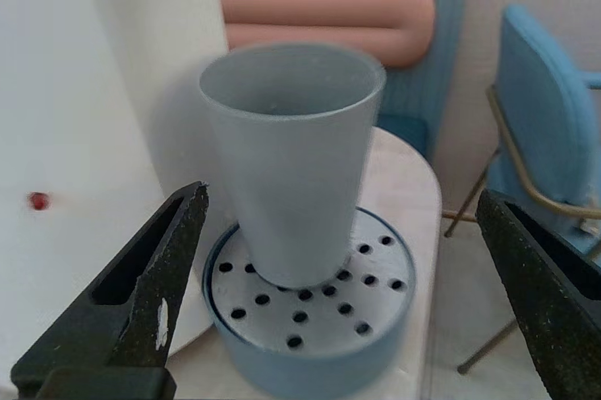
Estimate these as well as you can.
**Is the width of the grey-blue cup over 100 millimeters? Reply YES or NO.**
NO

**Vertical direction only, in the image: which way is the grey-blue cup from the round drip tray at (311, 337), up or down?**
Up

